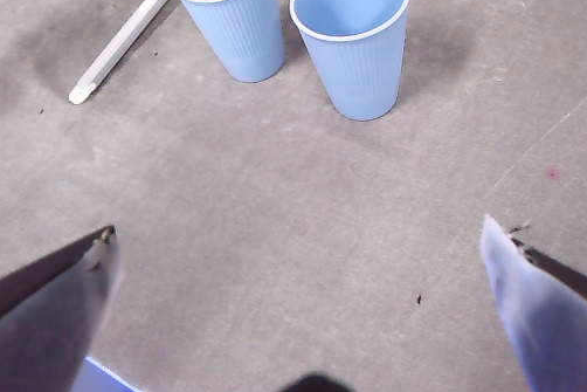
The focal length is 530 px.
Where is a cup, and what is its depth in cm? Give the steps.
Location: (349, 7)
Endpoints: (301, 31), (404, 43)
Span in pixels = √((404 - 301)² + (43 - 31)²) = 104 px
Real span ≈ 7.3 cm
Depth = focal length × real span / span in pixels = 530 × 7.3 / 104 = 37.2 cm
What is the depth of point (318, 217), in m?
0.391
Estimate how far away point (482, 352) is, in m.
0.318
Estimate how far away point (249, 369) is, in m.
0.340
